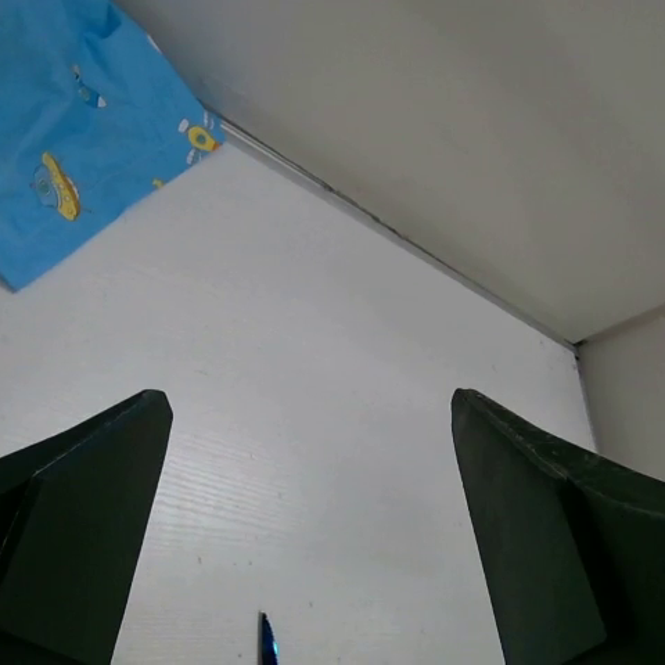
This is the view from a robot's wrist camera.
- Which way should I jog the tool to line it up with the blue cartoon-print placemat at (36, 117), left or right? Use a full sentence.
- The blue cartoon-print placemat at (36, 117) lies to the gripper's left.
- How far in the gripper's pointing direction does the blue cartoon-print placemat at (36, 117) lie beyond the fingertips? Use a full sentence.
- Depth-wise, along the approach, the blue cartoon-print placemat at (36, 117) lies in front of the fingers by 12.0 inches.
